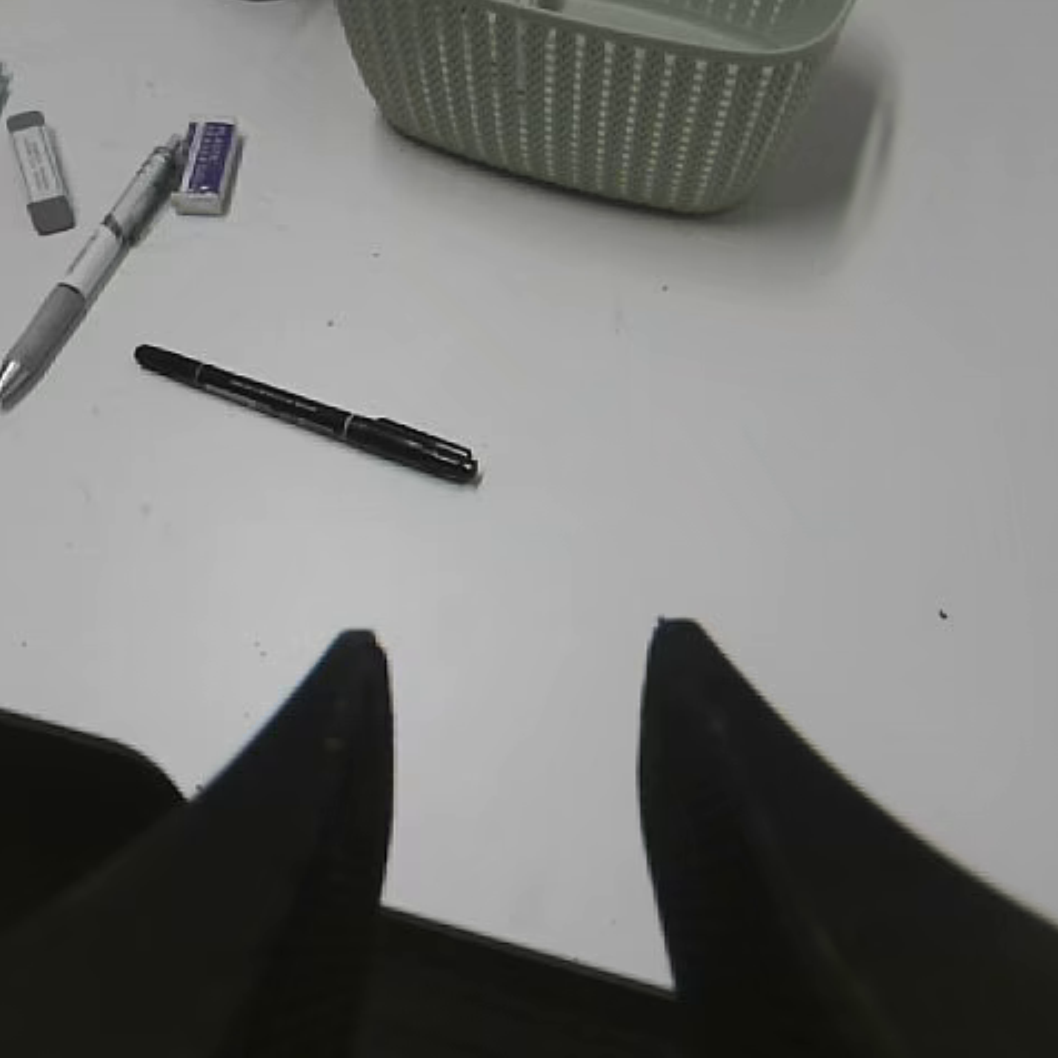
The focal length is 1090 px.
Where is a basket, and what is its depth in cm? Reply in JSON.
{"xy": [663, 101], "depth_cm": 39.0}
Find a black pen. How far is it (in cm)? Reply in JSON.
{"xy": [381, 436], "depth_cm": 38.1}
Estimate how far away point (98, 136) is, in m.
0.470
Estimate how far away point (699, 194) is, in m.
0.432
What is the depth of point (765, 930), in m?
0.074
